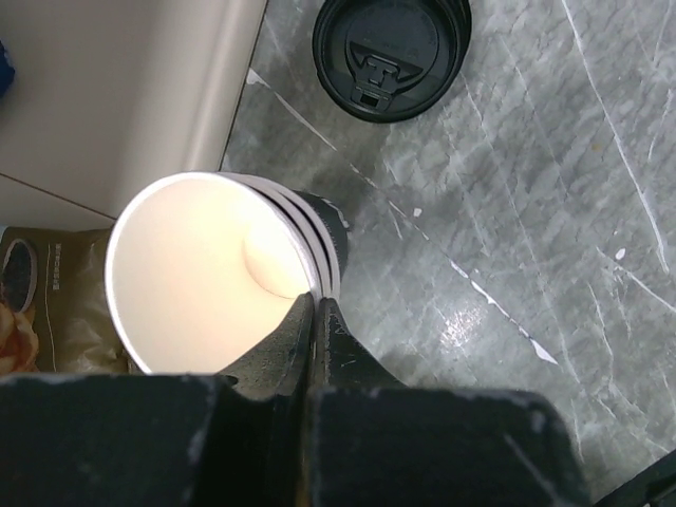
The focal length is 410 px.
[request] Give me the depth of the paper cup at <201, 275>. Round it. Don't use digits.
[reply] Nineteen centimetres
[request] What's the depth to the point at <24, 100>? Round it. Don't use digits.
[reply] Thirty-two centimetres
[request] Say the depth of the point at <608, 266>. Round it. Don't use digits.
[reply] Twenty-nine centimetres
